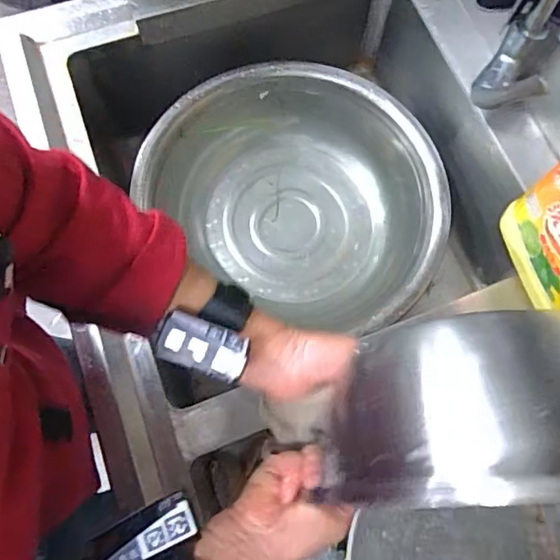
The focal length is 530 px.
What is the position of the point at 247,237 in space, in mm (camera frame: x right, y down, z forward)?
(-52, -79, 897)

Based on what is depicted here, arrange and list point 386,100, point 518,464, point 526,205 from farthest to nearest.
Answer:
point 386,100, point 526,205, point 518,464

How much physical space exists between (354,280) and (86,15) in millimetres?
564

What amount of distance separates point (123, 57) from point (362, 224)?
1.495 feet

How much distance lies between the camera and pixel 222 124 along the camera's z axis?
2.815 ft

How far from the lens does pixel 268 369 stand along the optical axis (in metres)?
0.463

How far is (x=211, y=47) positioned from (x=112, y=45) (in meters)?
0.145

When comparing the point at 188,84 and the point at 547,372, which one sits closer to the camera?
the point at 547,372

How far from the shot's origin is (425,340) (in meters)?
0.351

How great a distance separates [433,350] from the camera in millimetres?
344

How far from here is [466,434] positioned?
301 millimetres

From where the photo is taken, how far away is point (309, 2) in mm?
800

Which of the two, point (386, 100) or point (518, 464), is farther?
point (386, 100)

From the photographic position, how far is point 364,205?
90.1cm

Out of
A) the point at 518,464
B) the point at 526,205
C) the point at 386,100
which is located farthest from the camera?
the point at 386,100

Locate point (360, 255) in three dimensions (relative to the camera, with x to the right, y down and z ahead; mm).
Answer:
(136, -47, 876)

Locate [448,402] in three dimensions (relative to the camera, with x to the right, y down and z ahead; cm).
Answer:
(10.1, 6.9, 31.9)

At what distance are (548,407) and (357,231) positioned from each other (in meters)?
0.615

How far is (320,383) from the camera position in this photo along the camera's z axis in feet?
1.524

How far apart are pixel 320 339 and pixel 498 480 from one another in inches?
8.27

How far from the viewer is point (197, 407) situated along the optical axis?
2.012 ft

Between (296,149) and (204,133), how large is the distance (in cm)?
16.2

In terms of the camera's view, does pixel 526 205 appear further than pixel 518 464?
Yes
